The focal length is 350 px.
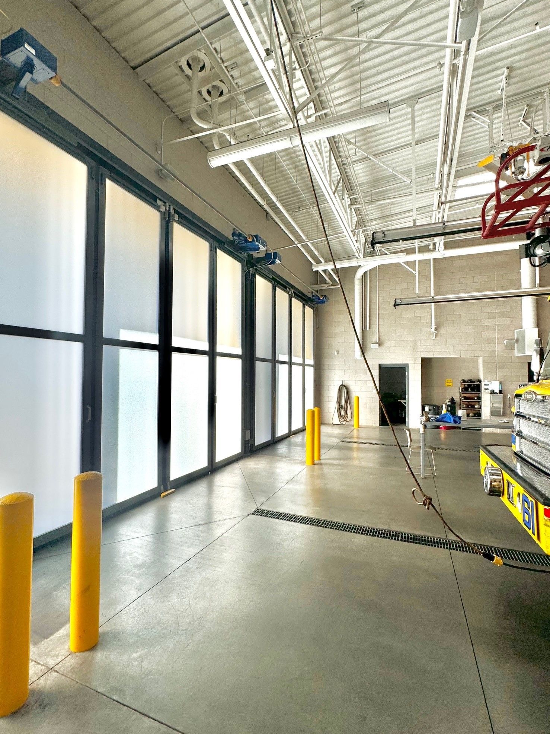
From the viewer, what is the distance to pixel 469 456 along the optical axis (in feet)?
23.1

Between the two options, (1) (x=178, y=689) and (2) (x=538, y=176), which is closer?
(1) (x=178, y=689)

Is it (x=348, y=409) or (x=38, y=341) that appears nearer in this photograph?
(x=38, y=341)

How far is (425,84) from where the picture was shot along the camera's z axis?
4495mm

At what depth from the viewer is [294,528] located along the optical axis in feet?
11.6

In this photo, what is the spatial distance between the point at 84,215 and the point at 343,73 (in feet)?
11.5

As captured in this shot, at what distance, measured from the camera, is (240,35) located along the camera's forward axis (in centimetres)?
375

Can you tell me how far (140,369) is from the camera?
422 centimetres

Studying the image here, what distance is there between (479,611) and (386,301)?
981 centimetres

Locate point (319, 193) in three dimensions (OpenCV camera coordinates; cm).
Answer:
(87, -337, 676)

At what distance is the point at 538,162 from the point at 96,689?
4.28 metres

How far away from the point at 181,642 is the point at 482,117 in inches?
278

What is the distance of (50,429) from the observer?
320 cm

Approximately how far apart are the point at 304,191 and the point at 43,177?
5.08m

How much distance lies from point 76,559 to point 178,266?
3880mm

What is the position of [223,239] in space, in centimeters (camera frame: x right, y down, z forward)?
(-88, -217, 593)

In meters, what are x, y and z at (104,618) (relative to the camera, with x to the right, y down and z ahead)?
(-1.08, 1.59, 2.21)

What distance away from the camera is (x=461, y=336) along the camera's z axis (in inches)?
403

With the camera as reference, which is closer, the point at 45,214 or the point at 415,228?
the point at 45,214

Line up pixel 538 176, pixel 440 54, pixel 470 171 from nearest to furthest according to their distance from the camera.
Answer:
pixel 538 176 < pixel 440 54 < pixel 470 171

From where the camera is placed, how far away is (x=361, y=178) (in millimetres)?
6722

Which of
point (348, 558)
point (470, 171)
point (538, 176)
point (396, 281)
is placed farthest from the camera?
point (396, 281)

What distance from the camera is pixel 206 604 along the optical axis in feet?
7.61
